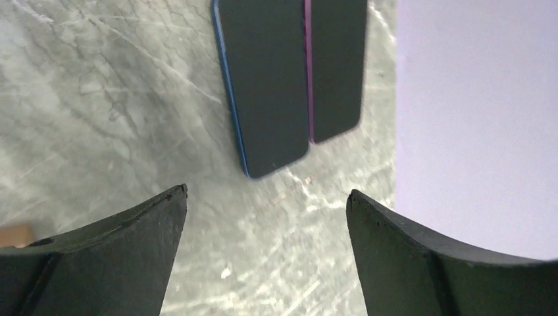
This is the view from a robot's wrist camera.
Would you say the phone at (258,26) is less than 30 centimeters from the gripper's fingertips?
Yep
